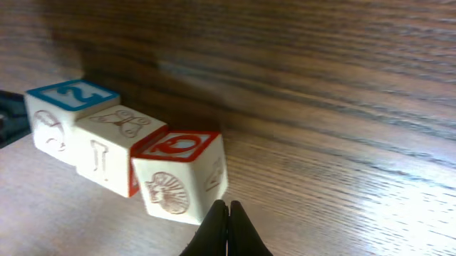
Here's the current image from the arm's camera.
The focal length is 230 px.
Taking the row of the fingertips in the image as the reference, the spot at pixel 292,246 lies below it.
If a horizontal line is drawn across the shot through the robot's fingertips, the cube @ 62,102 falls above it.
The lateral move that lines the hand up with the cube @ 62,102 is 0.075 metres to the left.
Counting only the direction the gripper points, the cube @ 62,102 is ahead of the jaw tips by 0.028 metres.
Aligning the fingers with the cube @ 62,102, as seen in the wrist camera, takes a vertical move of 0.038 metres up.
